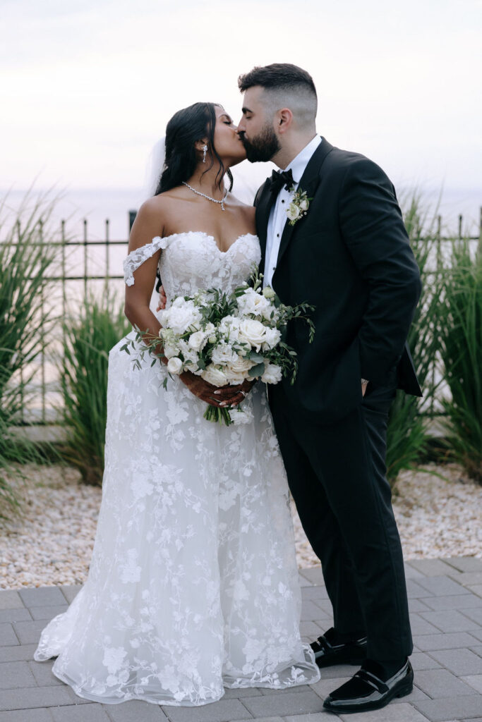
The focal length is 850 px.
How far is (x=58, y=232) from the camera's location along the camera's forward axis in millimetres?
5289

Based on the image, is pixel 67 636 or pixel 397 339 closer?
pixel 397 339

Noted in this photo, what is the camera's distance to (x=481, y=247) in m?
5.83

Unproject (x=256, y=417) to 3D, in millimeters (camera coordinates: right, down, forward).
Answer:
(60, 215, 3266)

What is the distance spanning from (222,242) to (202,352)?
1.63 feet

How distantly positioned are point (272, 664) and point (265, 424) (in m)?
0.90

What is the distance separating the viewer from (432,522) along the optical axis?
17.2ft

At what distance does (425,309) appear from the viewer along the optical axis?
549cm

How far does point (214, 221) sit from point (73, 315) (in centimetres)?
254

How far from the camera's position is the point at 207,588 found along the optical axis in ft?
10.2

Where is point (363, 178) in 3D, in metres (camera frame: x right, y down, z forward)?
(0.41, -0.62, 2.89)

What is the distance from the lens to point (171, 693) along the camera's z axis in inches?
119

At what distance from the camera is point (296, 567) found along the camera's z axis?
3352 millimetres

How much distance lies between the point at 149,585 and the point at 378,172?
1697 mm

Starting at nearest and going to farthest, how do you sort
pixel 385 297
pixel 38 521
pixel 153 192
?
pixel 385 297 < pixel 153 192 < pixel 38 521

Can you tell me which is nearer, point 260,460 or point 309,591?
point 260,460

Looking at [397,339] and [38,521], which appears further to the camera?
[38,521]

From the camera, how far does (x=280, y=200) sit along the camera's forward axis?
10.5 ft

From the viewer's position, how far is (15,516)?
5078mm

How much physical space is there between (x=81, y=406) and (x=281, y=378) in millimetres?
2721

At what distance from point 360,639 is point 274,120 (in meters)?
2.04

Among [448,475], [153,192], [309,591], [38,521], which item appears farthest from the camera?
[448,475]

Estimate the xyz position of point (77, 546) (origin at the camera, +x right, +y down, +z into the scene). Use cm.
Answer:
(-92, 104, 476)
